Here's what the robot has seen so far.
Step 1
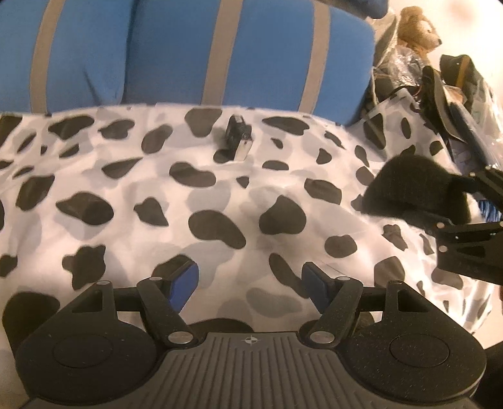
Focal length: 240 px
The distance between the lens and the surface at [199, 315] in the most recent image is 218 millimetres.
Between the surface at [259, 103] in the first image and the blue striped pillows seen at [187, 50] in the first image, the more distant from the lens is the surface at [259, 103] in the first image.
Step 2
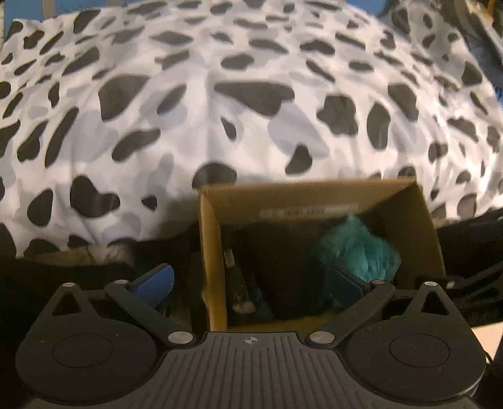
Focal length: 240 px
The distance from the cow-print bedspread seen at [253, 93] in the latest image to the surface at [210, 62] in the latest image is 98 millimetres.
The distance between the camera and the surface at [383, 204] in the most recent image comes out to 297 millimetres.
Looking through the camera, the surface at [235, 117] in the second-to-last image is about 414 millimetres away.
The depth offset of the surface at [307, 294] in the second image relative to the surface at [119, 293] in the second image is 187 millimetres.
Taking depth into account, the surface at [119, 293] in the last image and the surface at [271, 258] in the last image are 209 millimetres apart.
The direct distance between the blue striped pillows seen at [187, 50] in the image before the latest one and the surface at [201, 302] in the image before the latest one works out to 442 millimetres.
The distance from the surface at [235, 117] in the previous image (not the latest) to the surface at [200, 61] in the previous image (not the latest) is 147 millimetres.
